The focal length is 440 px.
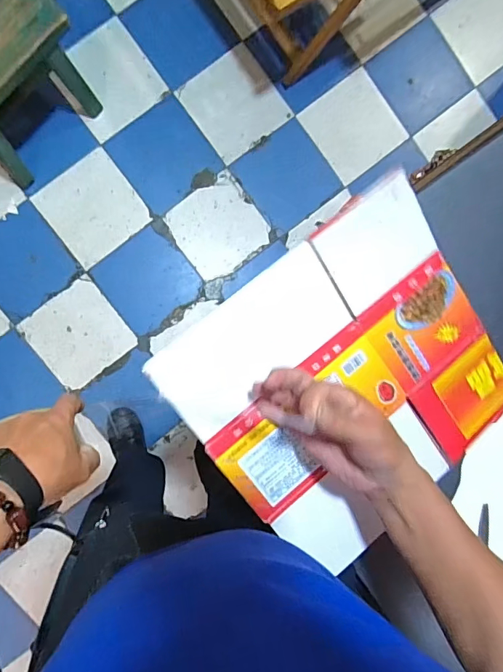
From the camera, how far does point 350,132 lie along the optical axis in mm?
1365

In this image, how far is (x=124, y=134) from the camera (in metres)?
1.248

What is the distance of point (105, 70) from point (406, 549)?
4.487ft

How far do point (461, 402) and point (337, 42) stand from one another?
1217mm

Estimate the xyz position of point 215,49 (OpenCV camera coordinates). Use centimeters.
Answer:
(-10.2, -79.9, 128.8)

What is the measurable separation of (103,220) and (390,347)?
984 mm

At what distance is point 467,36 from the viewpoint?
1416 millimetres

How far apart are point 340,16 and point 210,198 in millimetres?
542

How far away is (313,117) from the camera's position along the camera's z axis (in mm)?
1356

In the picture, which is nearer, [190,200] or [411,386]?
[411,386]

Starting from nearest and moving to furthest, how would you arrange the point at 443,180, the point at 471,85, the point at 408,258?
the point at 408,258 → the point at 443,180 → the point at 471,85

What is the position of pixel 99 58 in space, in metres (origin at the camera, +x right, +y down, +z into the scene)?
(-0.416, -0.754, 1.247)

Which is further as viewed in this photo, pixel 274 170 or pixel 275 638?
pixel 274 170

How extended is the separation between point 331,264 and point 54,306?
3.203ft

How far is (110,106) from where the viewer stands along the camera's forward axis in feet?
4.065

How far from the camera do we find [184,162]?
127.4cm

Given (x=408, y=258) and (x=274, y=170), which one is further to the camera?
(x=274, y=170)

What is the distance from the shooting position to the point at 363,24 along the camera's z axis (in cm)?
134.8

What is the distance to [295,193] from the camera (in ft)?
4.304

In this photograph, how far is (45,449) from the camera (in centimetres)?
34.2

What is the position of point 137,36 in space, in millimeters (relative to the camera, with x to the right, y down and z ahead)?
(-318, -830, 1275)

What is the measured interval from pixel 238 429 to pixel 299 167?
3.482 ft

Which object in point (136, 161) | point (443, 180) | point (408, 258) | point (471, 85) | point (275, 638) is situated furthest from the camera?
point (471, 85)
